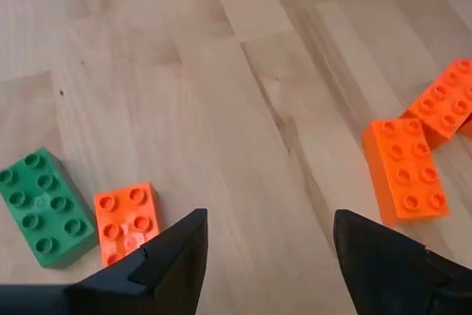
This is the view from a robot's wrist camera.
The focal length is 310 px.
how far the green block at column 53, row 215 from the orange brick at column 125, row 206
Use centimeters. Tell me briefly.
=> I'd say 3.8 cm.
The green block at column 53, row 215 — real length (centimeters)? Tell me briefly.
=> close to 6.4 cm
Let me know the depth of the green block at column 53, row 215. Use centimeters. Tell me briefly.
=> Its depth is about 16.6 cm.
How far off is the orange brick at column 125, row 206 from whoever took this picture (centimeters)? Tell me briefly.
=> The orange brick at column 125, row 206 sits about 16.9 cm away.
